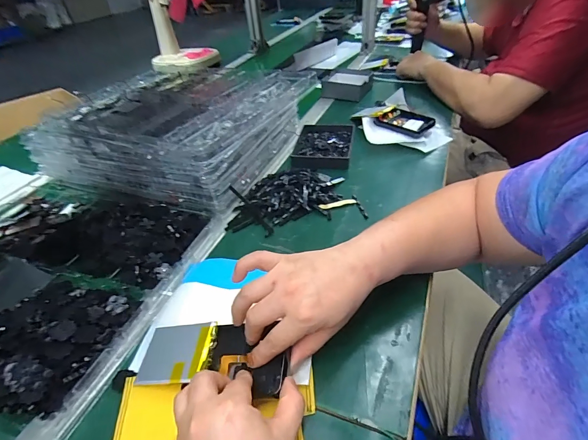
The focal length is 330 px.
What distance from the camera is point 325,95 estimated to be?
0.89 meters

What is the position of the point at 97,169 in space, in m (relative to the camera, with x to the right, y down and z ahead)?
(-0.344, -0.088, 0.586)

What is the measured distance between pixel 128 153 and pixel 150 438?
0.41 m

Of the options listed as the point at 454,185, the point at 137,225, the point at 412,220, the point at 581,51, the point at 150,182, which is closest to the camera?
the point at 412,220

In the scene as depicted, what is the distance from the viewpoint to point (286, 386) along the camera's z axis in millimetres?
273

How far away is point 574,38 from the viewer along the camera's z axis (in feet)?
1.97

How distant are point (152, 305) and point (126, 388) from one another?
0.10 meters

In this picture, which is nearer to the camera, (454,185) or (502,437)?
(502,437)

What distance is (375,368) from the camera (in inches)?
12.68

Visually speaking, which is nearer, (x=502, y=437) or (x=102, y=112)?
(x=502, y=437)

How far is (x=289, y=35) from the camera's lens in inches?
61.99

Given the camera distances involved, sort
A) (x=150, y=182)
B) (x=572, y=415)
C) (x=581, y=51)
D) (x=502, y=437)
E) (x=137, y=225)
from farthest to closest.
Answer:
(x=581, y=51) → (x=150, y=182) → (x=137, y=225) → (x=502, y=437) → (x=572, y=415)

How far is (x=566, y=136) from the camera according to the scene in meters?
0.81

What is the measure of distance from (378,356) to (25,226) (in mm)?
576

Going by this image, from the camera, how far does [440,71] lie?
82.6cm

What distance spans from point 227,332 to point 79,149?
45.5cm

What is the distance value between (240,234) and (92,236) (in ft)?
0.68

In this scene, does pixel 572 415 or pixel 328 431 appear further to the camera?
pixel 328 431

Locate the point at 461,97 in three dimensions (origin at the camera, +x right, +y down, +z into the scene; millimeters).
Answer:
(397, -289, 782)

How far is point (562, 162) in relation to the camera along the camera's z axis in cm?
25.8

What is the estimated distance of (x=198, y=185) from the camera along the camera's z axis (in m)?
0.50

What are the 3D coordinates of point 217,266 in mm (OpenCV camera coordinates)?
(-102, 63, 441)

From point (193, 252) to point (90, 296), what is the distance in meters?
0.13
